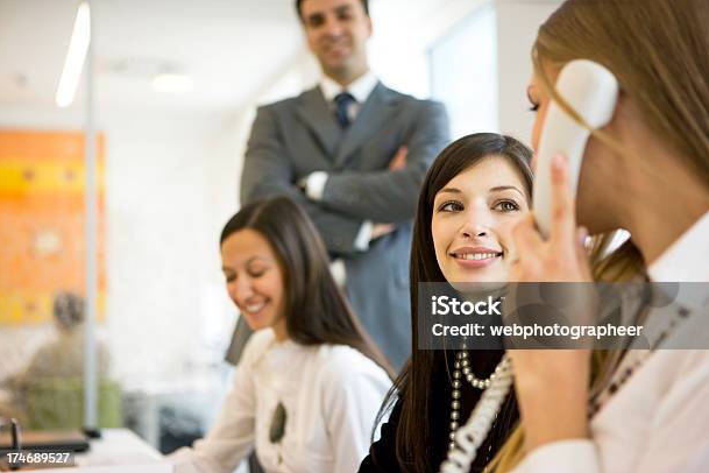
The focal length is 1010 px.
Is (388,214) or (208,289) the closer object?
(388,214)

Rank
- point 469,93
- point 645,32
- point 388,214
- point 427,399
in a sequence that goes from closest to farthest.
point 645,32
point 427,399
point 388,214
point 469,93

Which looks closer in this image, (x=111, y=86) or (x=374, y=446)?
(x=374, y=446)

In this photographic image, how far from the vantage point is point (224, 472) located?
1.96 m

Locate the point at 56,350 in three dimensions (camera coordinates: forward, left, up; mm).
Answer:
(3755, 1111, -423)

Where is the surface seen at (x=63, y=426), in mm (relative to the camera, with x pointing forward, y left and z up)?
(3525, 1018, -666)

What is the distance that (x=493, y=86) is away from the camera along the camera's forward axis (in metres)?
3.38

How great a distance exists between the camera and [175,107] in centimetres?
373

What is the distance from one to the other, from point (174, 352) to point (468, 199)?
105 inches

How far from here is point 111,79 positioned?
376 centimetres

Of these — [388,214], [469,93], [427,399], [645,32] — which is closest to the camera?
[645,32]

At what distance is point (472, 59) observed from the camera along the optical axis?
3.50 meters

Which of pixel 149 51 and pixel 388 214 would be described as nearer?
pixel 388 214

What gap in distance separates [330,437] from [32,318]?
217 centimetres

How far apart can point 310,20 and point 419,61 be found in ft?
4.44

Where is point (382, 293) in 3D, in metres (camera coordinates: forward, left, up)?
(2.44, -0.07, -0.14)

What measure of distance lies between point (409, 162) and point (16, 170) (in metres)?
1.92

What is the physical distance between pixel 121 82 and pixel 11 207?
62cm

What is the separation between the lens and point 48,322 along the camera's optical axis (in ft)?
12.2

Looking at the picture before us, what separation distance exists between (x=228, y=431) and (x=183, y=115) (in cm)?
188

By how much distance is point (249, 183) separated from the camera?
2.46 m

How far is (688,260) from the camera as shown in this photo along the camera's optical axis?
73cm

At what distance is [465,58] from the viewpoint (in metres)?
3.60
